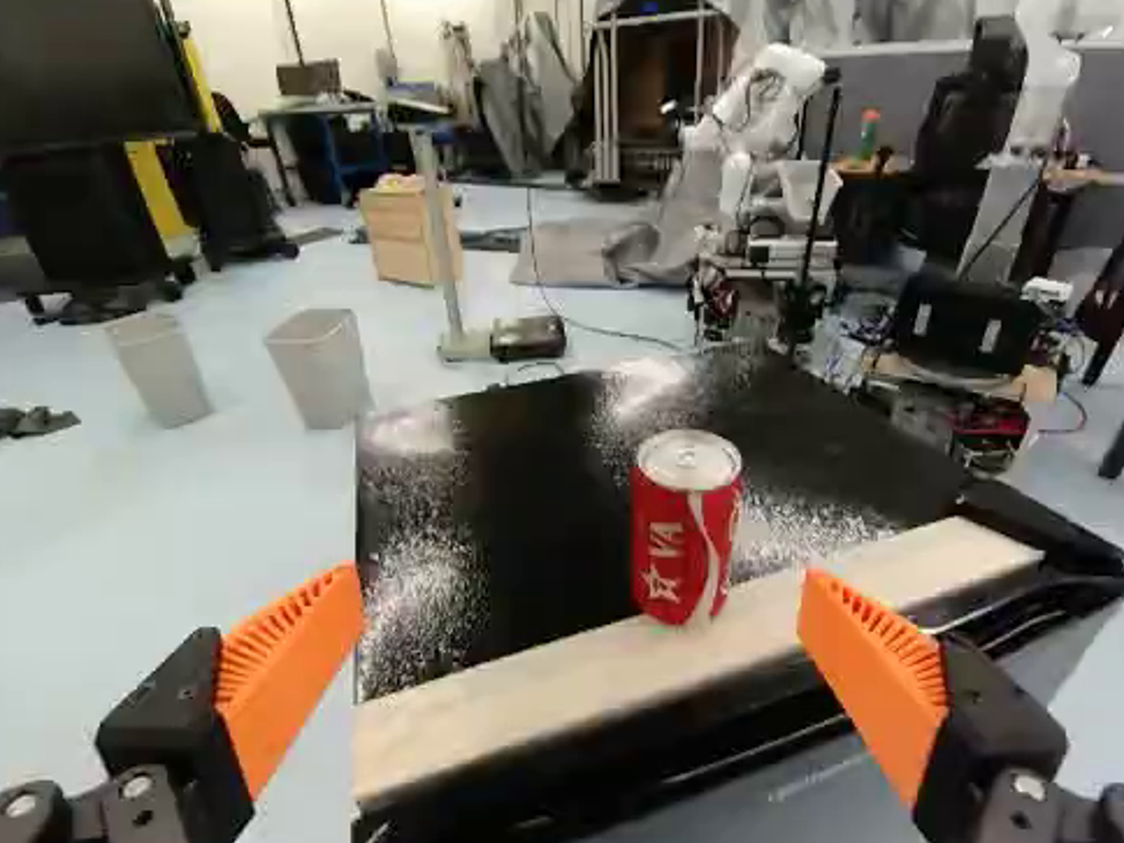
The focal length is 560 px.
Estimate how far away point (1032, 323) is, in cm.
134.1
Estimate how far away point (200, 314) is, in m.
3.38
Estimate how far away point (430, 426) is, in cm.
54.8
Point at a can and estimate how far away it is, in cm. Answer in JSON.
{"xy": [683, 530], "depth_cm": 28.7}
